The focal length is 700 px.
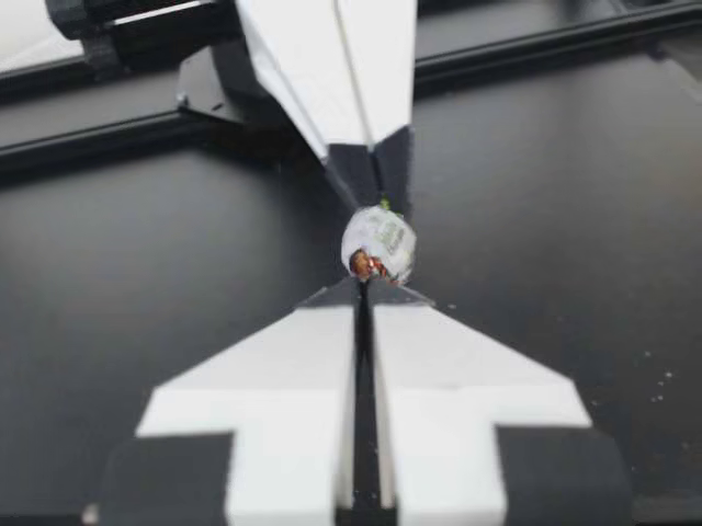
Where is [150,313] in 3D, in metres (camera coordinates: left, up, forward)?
(0.139, -0.034, 0.438)

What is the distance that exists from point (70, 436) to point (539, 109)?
39.5 cm

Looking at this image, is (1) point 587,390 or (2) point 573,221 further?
(2) point 573,221

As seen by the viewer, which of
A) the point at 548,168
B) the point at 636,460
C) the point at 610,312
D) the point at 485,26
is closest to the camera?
the point at 636,460

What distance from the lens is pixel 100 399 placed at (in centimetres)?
39.3

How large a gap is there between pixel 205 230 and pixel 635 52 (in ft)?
1.240

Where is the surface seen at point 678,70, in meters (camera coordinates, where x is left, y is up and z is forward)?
(-0.240, 0.149, 0.548)

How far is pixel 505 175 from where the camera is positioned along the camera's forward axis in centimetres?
48.4

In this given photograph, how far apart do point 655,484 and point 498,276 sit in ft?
0.487

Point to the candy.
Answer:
(380, 244)

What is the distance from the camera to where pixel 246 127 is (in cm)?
56.5

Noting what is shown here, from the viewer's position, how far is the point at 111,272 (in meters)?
0.476

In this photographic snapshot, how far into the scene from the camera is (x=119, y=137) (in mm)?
595

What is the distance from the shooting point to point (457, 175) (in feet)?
1.617

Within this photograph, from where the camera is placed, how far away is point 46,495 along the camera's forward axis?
0.352 m

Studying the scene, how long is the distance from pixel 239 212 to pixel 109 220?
0.103 meters

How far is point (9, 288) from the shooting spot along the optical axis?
1.577 feet

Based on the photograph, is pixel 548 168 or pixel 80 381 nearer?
pixel 80 381
